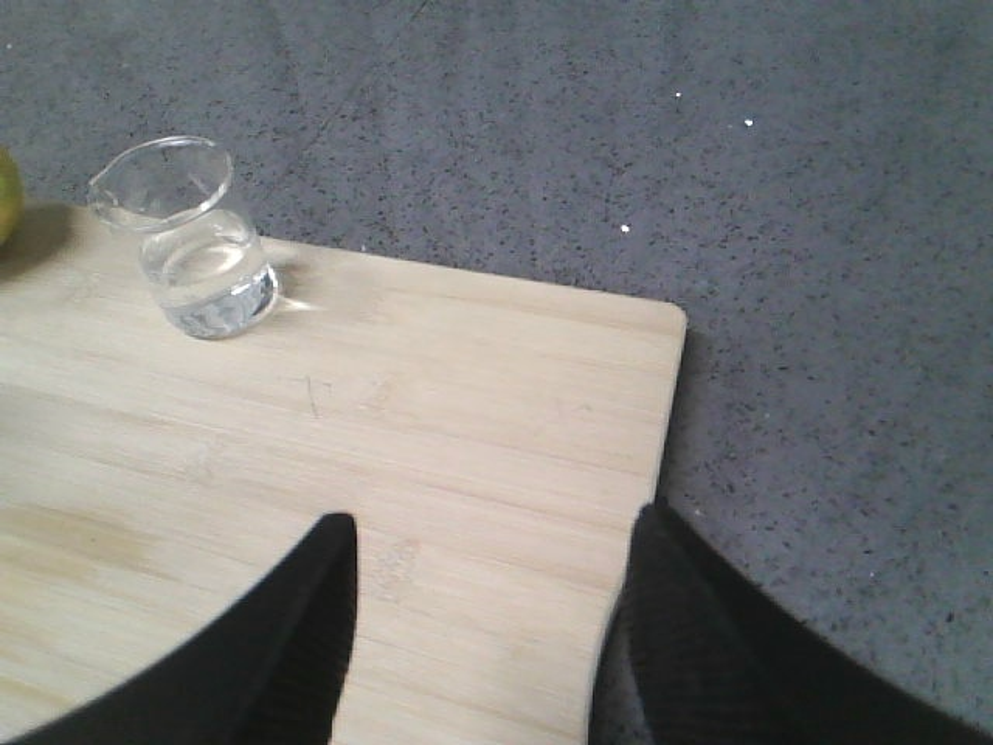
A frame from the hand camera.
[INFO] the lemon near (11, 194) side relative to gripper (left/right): left
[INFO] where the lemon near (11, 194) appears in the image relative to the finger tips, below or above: above
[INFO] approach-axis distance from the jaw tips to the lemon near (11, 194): 22.2 centimeters
